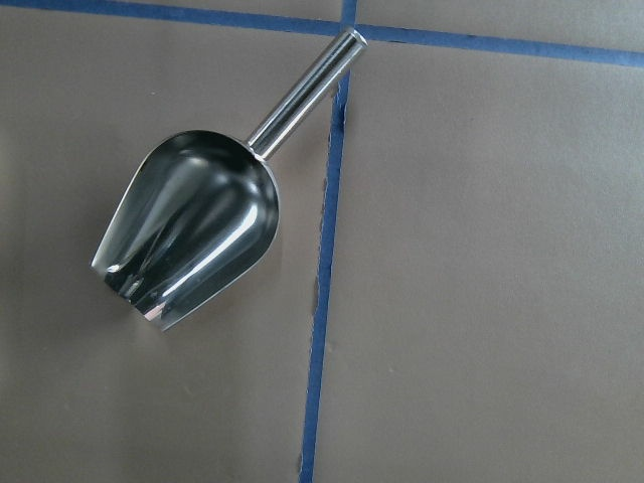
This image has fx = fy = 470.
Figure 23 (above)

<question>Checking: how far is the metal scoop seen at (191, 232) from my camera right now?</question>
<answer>approx. 31.0 cm</answer>
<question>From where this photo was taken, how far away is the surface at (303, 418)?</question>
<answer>approx. 35.0 cm</answer>
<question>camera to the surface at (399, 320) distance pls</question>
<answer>approx. 34.6 cm</answer>
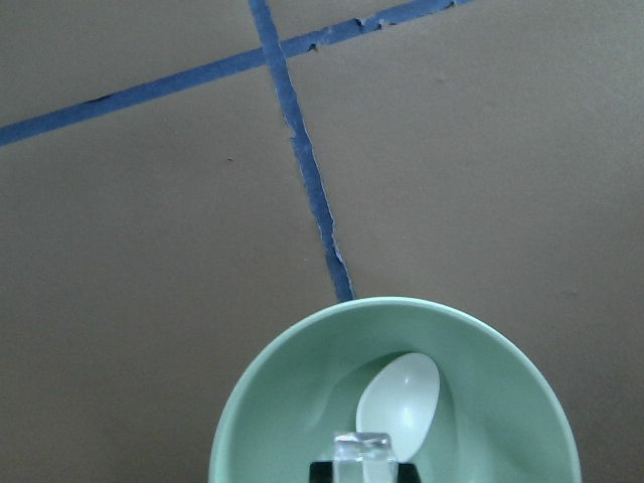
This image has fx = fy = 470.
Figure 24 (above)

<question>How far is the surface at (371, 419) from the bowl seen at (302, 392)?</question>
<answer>approx. 3.3 cm</answer>
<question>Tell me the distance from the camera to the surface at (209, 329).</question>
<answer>approx. 23.4 cm</answer>
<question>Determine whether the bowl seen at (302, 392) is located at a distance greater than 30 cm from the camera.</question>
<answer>no</answer>
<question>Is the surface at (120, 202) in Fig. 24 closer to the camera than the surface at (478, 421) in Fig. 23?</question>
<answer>yes</answer>
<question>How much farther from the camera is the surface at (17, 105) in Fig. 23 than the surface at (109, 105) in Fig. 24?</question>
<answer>8.2 cm</answer>
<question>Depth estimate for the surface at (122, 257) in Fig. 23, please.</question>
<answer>approx. 31.4 cm</answer>
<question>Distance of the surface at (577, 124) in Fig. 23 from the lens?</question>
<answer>approx. 33.6 cm</answer>
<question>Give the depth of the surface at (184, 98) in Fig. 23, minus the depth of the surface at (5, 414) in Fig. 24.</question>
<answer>9.7 cm</answer>
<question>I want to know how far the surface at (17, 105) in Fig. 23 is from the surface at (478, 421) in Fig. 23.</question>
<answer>approx. 40.8 cm</answer>
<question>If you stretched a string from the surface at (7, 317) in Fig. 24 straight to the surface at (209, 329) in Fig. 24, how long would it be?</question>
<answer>approx. 10.5 cm</answer>
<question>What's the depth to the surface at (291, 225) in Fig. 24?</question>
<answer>approx. 23.8 cm</answer>
